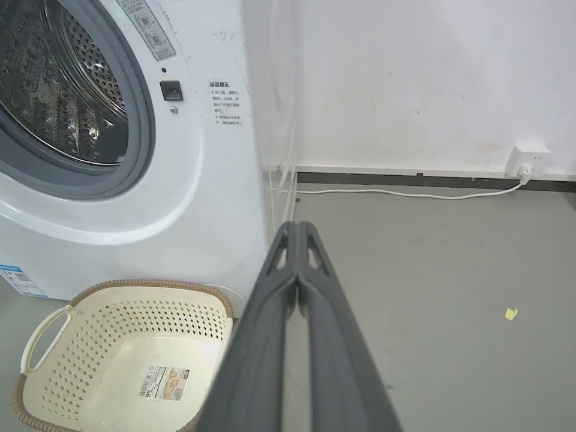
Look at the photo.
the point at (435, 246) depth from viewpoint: 77.6 cm
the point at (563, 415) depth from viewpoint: 47.2 cm
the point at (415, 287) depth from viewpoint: 68.6 cm
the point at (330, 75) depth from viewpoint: 77.5 cm
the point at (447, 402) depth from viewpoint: 50.4 cm
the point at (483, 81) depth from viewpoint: 74.6 cm
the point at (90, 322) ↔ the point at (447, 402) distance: 65.5 cm
